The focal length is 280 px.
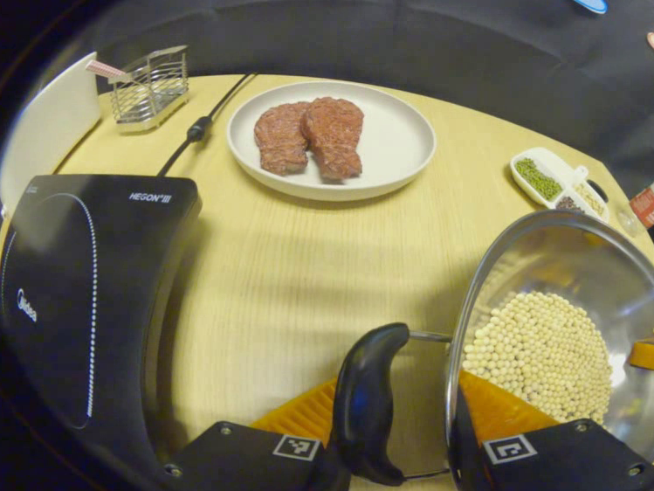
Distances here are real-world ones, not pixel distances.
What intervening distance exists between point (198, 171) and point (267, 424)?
0.854 ft

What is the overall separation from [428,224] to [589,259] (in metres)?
0.159

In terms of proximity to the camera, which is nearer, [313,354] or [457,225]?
[313,354]

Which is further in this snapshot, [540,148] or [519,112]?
[519,112]

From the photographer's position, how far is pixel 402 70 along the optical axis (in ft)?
1.240

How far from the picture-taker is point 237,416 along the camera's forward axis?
5.71 inches

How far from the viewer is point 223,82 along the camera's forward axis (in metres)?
0.380

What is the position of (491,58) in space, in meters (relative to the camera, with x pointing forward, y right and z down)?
(0.314, 0.247, -0.373)

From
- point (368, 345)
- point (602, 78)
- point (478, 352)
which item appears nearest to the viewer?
point (368, 345)

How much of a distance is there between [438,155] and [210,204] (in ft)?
0.859

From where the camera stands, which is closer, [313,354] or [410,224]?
[313,354]

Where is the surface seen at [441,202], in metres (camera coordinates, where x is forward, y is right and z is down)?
(0.259, 0.113, -0.050)

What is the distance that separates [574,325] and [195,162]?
0.423m

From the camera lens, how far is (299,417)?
3.70 inches

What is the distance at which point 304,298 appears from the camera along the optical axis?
19.7cm

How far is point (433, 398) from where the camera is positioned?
155 mm

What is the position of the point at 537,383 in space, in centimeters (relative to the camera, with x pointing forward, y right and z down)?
(14.3, 15.0, 12.4)

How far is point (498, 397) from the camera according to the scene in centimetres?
8.9

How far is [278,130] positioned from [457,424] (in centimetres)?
30.8

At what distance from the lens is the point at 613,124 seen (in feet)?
1.042

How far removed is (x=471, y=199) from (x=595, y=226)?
138 millimetres

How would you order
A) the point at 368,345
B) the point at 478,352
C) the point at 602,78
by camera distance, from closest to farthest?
1. the point at 368,345
2. the point at 478,352
3. the point at 602,78

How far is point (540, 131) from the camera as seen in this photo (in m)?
0.414
